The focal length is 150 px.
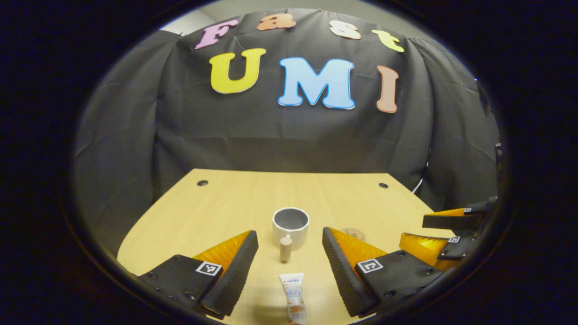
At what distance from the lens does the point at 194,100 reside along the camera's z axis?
554mm

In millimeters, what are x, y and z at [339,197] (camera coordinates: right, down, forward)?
(203, 138, 538)

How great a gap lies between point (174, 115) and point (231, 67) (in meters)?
0.436

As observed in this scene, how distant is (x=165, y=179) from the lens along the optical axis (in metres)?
0.737

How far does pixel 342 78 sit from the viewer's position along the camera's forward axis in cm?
53.4

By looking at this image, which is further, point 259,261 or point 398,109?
point 398,109

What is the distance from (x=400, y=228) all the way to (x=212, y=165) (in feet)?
3.055

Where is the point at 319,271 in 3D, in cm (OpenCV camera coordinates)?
(6.9, 26.5, 24.0)

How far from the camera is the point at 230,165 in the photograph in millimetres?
736

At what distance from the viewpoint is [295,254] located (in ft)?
0.951

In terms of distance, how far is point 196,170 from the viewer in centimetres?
68.3

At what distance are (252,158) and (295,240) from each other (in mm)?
537

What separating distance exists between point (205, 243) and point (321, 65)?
0.883 metres

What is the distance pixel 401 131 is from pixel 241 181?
0.866 meters

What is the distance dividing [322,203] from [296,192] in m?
0.120

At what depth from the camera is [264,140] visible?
685 millimetres

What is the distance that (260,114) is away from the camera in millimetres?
627

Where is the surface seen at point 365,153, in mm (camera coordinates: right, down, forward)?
(432, -90, 731)

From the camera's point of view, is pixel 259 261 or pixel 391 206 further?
pixel 391 206

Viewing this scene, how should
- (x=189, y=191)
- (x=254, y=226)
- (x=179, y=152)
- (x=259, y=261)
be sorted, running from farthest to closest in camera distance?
(x=179, y=152)
(x=189, y=191)
(x=254, y=226)
(x=259, y=261)

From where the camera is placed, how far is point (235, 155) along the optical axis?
2.334ft

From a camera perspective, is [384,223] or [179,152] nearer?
[384,223]

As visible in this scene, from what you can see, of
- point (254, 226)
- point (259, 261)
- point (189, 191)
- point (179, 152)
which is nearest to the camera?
point (259, 261)
